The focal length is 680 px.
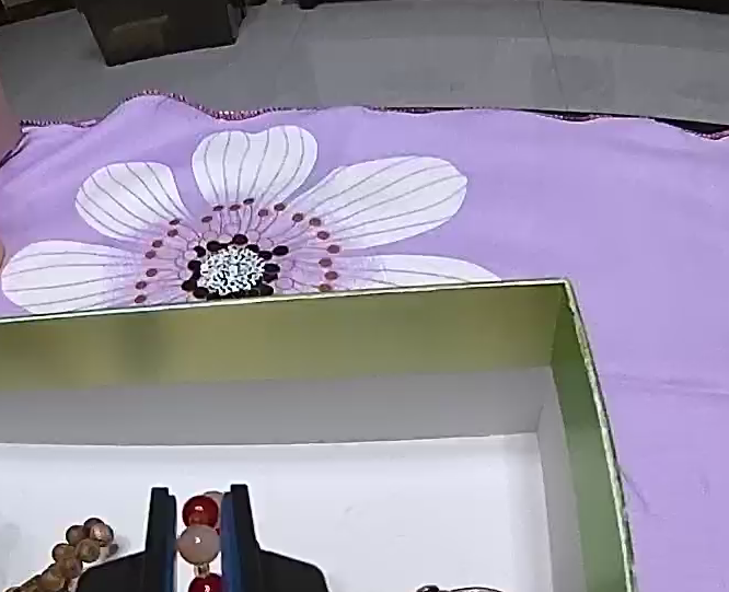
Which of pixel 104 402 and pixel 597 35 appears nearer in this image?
pixel 104 402

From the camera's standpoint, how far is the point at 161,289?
307mm

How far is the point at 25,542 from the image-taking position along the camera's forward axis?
211mm

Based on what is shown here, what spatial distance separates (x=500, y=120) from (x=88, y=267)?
24.4cm

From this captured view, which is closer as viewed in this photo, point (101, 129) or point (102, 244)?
point (102, 244)

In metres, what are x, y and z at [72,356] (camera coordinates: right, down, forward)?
(-0.093, 0.019, 0.201)

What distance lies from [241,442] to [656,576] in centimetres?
15.2

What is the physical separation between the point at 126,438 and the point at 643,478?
187 millimetres

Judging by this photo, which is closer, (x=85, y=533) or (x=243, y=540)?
(x=243, y=540)

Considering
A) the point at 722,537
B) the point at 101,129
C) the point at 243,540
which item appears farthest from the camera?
the point at 101,129

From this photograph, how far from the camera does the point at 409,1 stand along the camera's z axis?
1629 mm

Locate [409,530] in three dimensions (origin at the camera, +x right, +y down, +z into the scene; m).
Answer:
(0.017, 0.075, 0.209)

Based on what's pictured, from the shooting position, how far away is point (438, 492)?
217mm

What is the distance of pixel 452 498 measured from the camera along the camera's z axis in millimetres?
215

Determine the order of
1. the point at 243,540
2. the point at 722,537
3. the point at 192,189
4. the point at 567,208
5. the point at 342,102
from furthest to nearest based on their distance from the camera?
the point at 342,102 → the point at 192,189 → the point at 567,208 → the point at 722,537 → the point at 243,540

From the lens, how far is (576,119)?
0.37 meters

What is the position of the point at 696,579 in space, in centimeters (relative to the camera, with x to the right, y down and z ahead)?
(11.3, 8.7, 18.6)

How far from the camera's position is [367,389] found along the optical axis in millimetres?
210

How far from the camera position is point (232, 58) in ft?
4.95

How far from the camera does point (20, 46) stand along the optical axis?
1.91 meters

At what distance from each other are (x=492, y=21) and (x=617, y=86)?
0.39m

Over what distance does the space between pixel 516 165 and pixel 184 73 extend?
1.33 metres

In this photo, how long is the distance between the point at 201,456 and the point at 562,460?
0.413 feet
